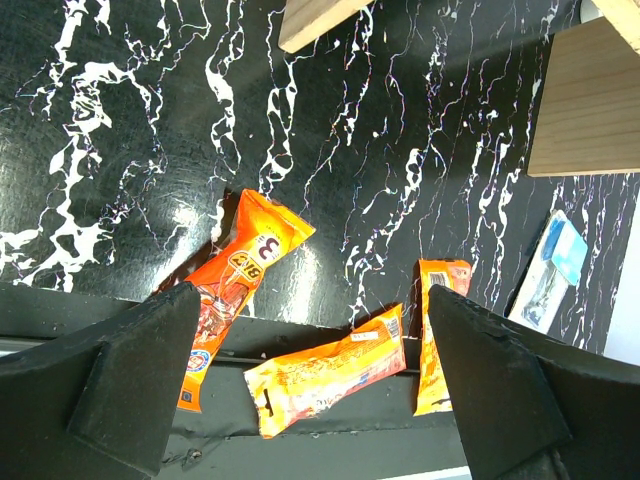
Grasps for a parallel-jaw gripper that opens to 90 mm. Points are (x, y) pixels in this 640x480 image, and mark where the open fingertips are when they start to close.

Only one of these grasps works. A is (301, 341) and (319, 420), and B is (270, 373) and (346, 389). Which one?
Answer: A

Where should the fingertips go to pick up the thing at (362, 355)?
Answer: [[341, 325], [363, 389]]

